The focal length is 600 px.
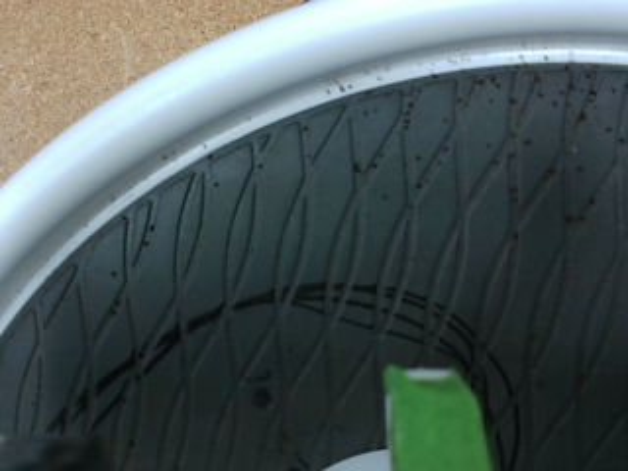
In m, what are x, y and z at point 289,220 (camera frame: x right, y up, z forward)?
(-0.007, 0.003, 0.115)

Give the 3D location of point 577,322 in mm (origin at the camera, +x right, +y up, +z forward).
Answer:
(48, -17, 114)

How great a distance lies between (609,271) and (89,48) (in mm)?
262

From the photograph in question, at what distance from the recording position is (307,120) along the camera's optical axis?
113 millimetres

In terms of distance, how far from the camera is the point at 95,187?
0.364 ft

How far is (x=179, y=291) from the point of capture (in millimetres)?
118

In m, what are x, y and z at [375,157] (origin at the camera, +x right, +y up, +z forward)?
(0.010, 0.014, 0.113)

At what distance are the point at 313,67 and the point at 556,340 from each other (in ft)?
0.224

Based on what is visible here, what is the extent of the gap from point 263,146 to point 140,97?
0.077 feet

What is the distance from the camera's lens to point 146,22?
0.287 m

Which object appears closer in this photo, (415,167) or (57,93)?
(415,167)

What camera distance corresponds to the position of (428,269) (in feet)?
0.378

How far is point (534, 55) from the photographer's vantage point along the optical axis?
0.107 metres

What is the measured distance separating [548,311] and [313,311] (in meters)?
0.045

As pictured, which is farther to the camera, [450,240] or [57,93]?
[57,93]

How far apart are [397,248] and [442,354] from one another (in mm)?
23

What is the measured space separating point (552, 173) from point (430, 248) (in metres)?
0.026

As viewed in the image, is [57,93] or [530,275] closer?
[530,275]

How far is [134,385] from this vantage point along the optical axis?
121mm

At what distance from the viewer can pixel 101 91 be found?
11.50 inches

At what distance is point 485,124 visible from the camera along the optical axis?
0.111 meters
